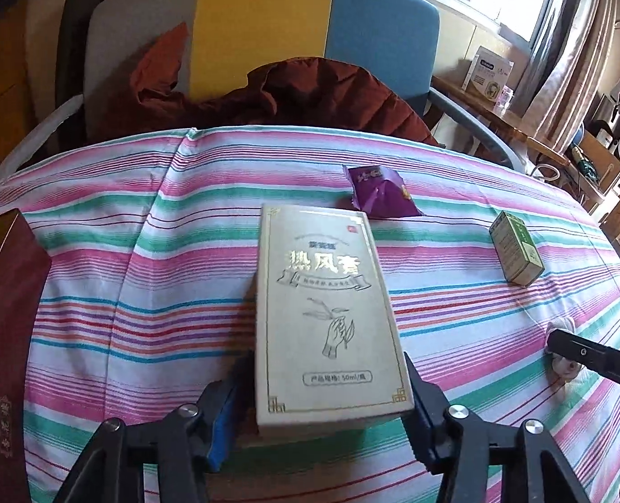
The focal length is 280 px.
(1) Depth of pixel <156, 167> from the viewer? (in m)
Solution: Around 0.229 m.
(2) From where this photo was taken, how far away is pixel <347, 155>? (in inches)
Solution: Estimated at 11.1 in.
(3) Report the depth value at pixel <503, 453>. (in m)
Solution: About 0.051 m from the camera.
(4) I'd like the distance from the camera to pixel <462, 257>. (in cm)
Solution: Somewhere near 20.8 cm.
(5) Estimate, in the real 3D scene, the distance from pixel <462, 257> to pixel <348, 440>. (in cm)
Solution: About 17.3 cm.
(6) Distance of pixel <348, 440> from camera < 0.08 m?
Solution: no
